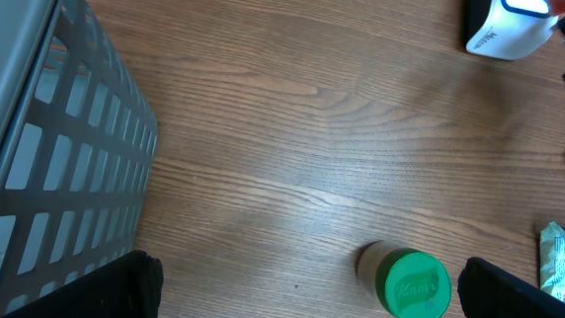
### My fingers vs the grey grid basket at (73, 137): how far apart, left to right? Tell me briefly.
Around 4.5 inches to the left.

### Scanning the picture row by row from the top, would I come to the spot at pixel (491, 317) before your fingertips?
No.

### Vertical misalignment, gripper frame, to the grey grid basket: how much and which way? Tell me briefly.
Nudge it 0.5 inches up.

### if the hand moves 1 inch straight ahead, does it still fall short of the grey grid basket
yes

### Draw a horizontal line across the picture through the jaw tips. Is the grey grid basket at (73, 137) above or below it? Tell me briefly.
In the picture, the grey grid basket at (73, 137) is above the jaw tips.

